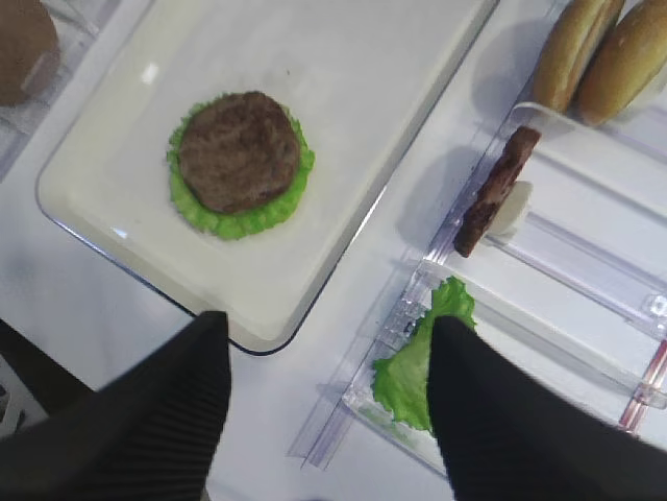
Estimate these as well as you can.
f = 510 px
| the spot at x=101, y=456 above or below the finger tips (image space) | below |
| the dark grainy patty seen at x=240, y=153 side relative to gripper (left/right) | left |
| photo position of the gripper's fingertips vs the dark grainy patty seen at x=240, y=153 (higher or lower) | lower |
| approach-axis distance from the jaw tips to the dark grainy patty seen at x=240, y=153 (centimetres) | 26.8 |
